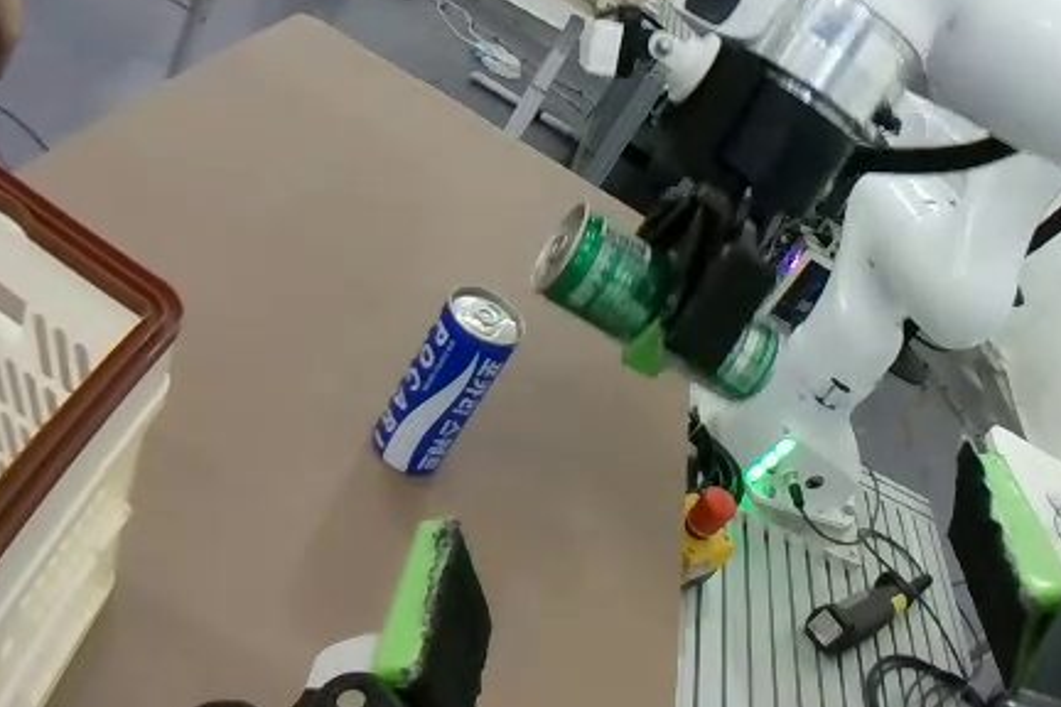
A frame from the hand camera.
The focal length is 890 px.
[INFO] grip width for the blue can at (475, 335): 4.9cm
[INFO] the blue can at (475, 335) distance from lens: 51.5cm
